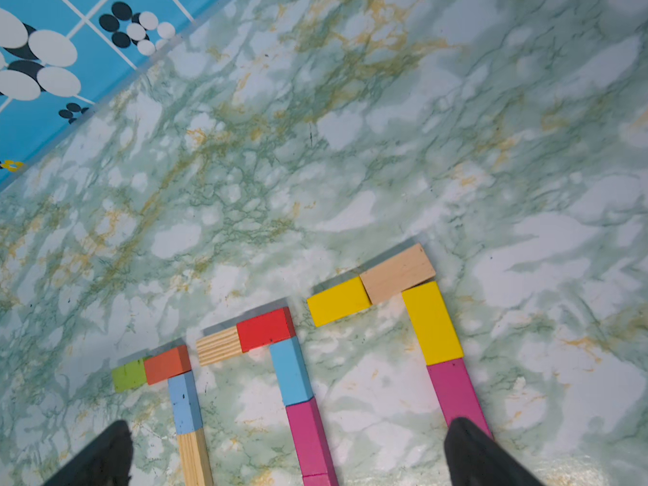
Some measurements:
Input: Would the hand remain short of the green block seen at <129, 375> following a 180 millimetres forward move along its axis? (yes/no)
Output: yes
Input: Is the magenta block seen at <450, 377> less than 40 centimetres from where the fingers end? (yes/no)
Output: yes
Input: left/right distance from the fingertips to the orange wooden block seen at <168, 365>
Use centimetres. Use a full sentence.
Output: Taken left-right from the claw, the orange wooden block seen at <168, 365> is located 13.5 centimetres to the left.
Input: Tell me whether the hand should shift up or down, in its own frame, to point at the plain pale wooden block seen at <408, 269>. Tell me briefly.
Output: Move the gripper down.
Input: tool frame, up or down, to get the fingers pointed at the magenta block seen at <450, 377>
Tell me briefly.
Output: Move down.
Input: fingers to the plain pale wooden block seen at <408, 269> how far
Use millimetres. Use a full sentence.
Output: The gap between the jaw tips and the plain pale wooden block seen at <408, 269> is about 218 millimetres.
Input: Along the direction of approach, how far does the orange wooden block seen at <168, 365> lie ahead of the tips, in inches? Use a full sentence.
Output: Looking down the gripper's axis, the fingertips are behind the orange wooden block seen at <168, 365> by 8.8 inches.
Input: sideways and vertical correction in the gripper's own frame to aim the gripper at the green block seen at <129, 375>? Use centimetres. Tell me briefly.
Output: Go 19.3 centimetres to the left and 22.1 centimetres down.
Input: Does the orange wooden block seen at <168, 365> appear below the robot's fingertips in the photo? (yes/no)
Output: No.
